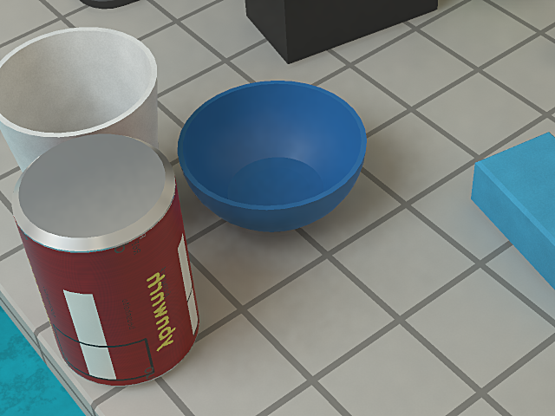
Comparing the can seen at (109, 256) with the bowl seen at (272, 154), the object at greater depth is the bowl.
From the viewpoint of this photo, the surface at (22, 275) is 58.6 cm away.
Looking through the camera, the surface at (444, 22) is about 72.4 cm away.
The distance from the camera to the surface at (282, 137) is 63.4 cm.
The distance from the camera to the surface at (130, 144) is 49.2 cm.
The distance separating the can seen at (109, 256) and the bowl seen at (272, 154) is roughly 19.7 cm.
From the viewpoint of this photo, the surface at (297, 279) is 57.4 cm away.
